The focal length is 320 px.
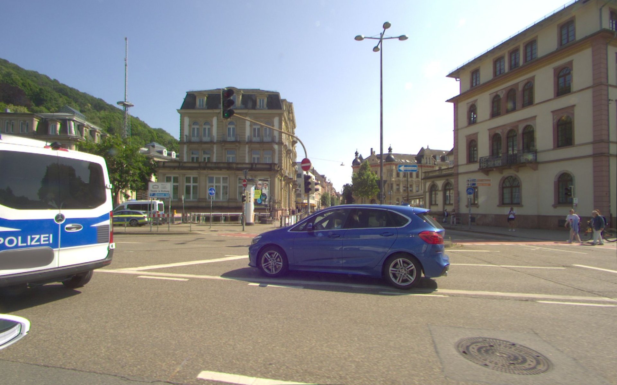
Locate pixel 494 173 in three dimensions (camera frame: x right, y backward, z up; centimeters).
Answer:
(1711, -2906, 220)

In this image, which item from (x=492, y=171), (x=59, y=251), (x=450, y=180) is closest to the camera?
(x=59, y=251)

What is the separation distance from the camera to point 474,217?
103 feet

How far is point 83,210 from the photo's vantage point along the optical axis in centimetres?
495

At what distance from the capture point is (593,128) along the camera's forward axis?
2168 cm

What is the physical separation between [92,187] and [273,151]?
136 ft

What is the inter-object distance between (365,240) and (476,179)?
2383 centimetres

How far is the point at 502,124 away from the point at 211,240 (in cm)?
2700

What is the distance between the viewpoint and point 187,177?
1812 inches

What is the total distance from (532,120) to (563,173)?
4916 mm

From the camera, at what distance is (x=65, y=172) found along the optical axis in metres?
4.71

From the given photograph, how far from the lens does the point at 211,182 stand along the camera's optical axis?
151 ft

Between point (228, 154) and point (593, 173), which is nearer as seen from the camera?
point (593, 173)

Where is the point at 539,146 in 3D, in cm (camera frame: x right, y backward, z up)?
(1841, -2524, 397)

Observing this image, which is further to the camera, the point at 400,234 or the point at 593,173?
the point at 593,173

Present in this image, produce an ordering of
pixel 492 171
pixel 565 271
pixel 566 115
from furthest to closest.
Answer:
pixel 492 171, pixel 566 115, pixel 565 271

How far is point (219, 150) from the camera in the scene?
1820 inches

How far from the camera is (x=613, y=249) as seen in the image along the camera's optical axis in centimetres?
1368

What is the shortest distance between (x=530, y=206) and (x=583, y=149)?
17.8ft

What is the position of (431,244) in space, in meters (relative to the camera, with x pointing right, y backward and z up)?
(2.20, -5.65, -0.79)

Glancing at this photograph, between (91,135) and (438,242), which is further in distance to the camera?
(91,135)

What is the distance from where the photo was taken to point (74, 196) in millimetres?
4810

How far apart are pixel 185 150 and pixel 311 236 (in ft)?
146
